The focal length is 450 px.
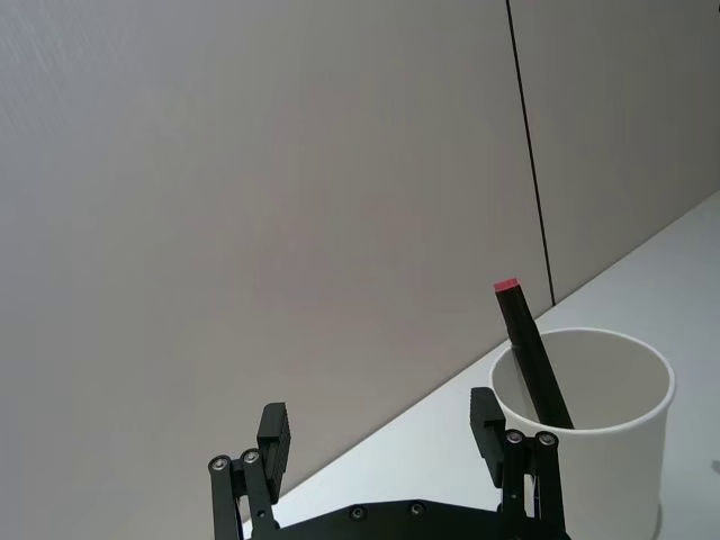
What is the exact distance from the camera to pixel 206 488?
0.334 m

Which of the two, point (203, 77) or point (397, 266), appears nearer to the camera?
point (203, 77)

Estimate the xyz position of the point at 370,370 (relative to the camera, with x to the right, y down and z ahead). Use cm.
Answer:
(0.8, 9.5, 39.5)

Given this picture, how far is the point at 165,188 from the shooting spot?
286 millimetres

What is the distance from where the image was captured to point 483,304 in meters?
0.456

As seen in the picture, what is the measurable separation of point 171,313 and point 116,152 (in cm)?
10.9

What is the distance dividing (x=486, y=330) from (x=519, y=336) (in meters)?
0.212

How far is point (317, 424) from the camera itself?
0.376m

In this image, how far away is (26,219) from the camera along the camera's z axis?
0.823ft

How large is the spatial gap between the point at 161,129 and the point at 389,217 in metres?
0.186

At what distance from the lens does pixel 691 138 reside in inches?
24.34

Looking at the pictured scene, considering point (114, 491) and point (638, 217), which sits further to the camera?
point (638, 217)

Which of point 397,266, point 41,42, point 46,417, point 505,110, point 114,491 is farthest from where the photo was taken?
point 505,110

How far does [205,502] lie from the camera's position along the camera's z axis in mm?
335

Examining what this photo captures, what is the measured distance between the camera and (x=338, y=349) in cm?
37.4

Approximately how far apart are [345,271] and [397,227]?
0.200 feet

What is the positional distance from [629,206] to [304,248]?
17.77 inches

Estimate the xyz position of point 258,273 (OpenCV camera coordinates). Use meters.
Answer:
(-0.076, 0.008, 0.327)

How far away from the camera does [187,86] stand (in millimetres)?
282

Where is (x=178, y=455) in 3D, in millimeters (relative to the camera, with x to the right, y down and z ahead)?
(-133, 139, 319)

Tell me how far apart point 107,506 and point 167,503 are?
0.039 meters

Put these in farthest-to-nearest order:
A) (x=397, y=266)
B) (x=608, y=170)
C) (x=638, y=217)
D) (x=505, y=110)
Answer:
(x=638, y=217)
(x=608, y=170)
(x=505, y=110)
(x=397, y=266)

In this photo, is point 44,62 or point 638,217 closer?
point 44,62
